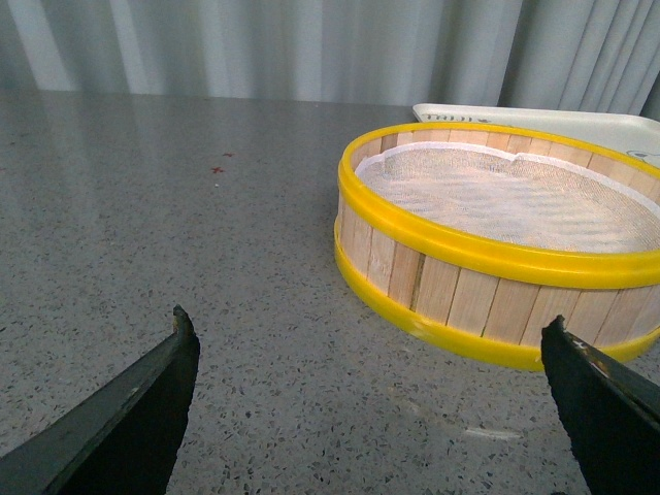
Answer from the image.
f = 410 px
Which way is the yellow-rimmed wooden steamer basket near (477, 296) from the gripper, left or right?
right
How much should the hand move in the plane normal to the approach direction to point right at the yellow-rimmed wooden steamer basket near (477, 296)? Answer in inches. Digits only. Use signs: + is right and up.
(2.4, -1.8)
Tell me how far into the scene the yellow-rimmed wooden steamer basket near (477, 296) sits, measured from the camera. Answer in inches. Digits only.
7.7
